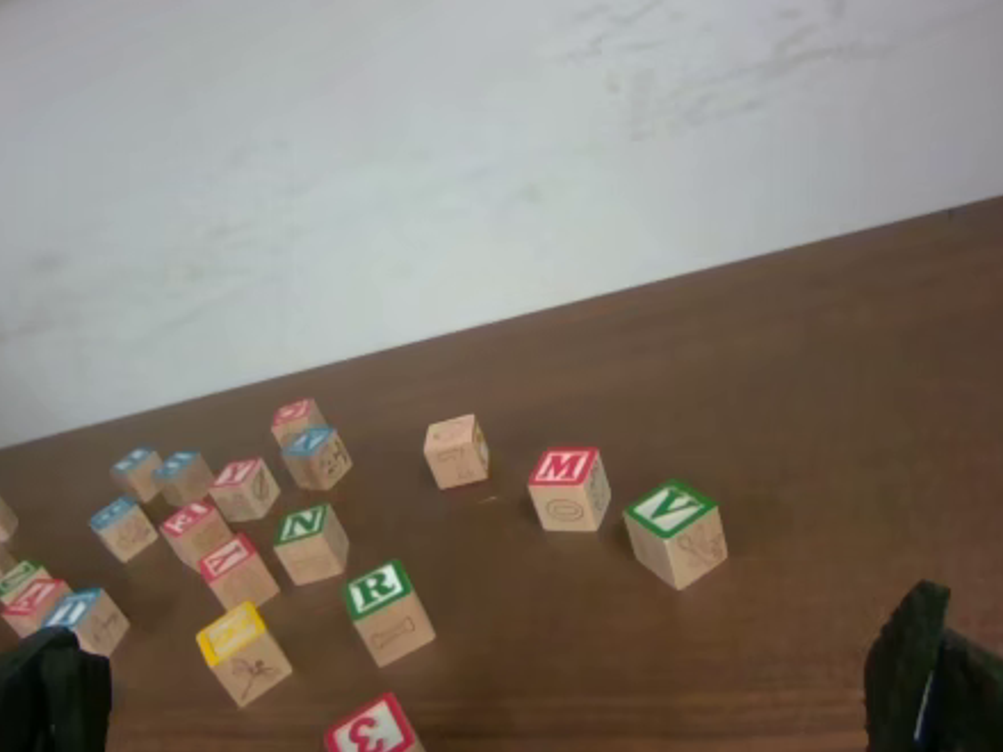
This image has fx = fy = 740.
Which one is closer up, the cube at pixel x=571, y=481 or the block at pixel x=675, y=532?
The block
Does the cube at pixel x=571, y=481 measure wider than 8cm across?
No
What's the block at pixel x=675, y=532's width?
4.2cm
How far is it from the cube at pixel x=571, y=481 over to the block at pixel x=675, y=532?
6.7cm
